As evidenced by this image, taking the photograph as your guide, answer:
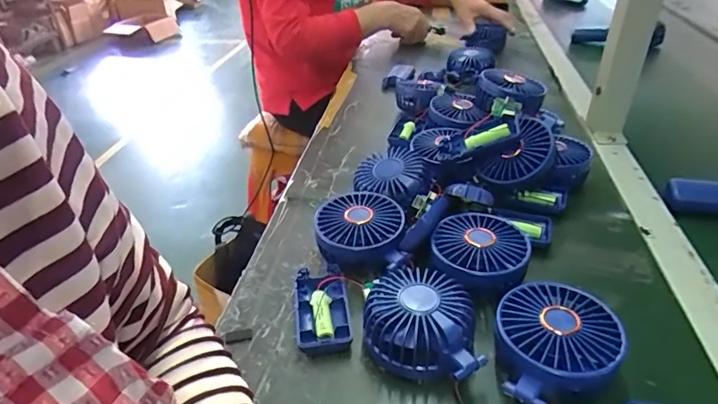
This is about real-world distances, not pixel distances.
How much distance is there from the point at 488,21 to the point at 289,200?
64.8 centimetres

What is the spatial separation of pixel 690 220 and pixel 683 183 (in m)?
0.045

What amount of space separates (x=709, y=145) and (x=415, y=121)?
0.745 meters

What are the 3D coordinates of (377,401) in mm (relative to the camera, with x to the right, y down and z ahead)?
(13, 148, 353)

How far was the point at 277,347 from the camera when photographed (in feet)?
1.288

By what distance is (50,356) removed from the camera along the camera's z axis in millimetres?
166

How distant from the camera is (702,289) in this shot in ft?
1.381

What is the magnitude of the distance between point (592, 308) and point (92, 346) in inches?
13.08

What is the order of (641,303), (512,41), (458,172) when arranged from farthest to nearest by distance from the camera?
(512,41) > (458,172) > (641,303)

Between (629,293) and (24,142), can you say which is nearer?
(24,142)

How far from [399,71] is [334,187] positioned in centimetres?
37.3

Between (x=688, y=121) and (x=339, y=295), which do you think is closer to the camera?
(x=339, y=295)

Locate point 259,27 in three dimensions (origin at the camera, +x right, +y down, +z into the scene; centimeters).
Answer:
(-20.5, -36.2, 98.2)

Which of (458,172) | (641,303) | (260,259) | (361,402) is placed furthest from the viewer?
(458,172)

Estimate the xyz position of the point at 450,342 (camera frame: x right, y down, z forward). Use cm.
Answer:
(6.7, 10.3, 34.8)

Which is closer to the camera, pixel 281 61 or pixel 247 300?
pixel 247 300

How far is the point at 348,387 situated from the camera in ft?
1.185

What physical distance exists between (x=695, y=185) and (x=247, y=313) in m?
0.500

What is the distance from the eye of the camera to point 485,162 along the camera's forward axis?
534 mm

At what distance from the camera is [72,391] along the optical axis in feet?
0.567

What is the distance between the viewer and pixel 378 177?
521mm

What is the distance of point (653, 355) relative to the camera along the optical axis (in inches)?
14.68

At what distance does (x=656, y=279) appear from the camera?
1.413 feet
